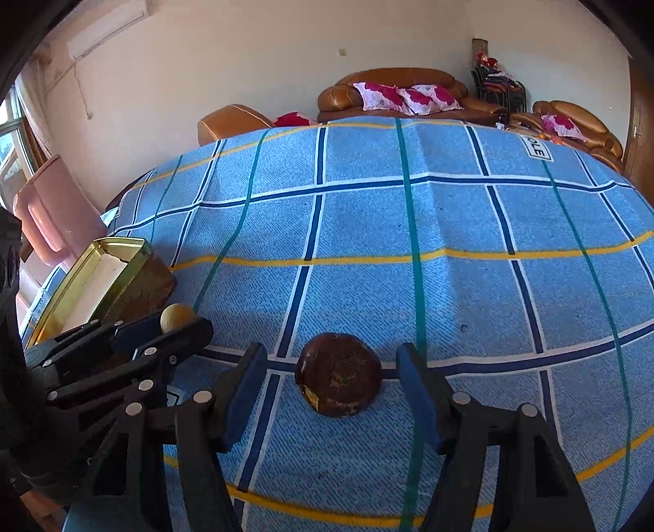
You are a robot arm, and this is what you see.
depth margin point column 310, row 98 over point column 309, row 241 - 185.0 centimetres
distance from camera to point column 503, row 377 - 10.3 centimetres
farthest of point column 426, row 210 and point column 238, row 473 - point column 426, row 210
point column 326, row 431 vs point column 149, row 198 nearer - point column 326, row 431
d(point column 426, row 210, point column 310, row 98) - 260.1 centimetres
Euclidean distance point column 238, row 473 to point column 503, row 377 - 14.7 centimetres
